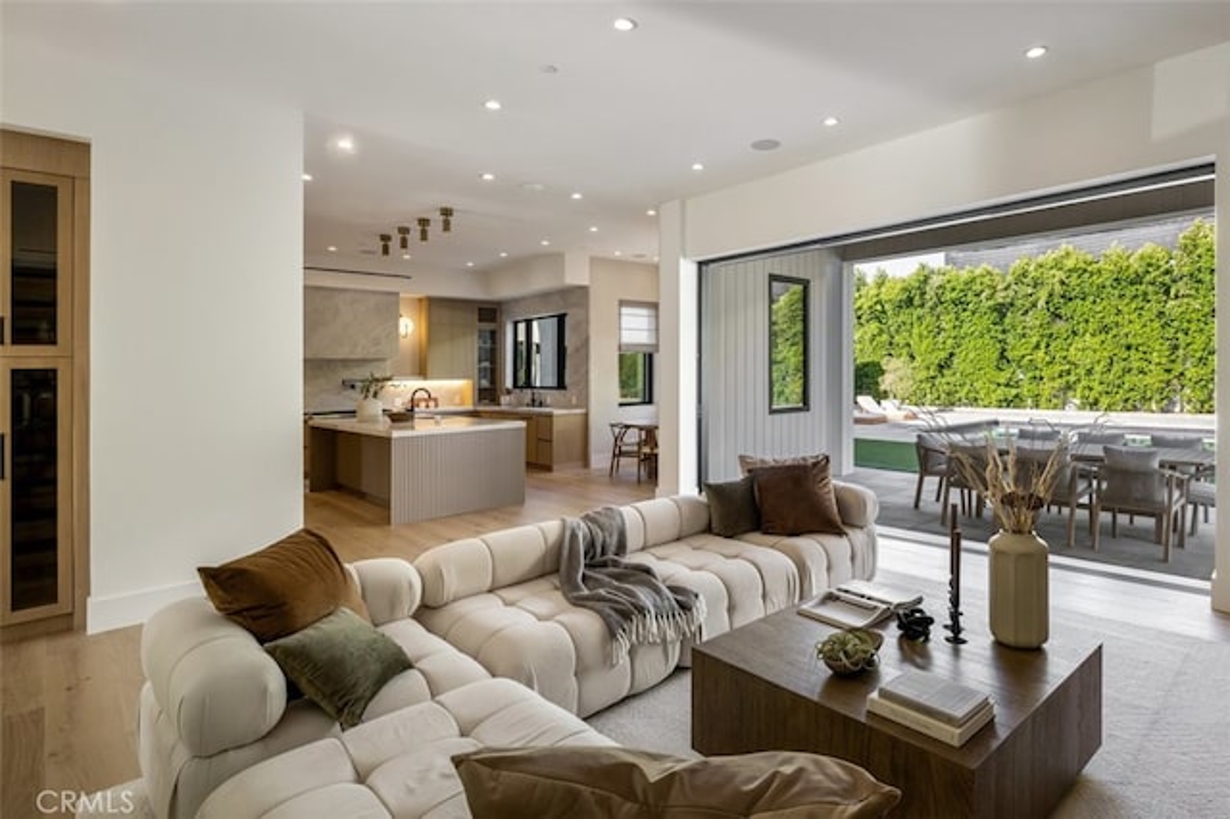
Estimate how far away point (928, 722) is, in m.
1.76
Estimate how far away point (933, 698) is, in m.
1.81
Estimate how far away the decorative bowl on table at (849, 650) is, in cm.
207.6
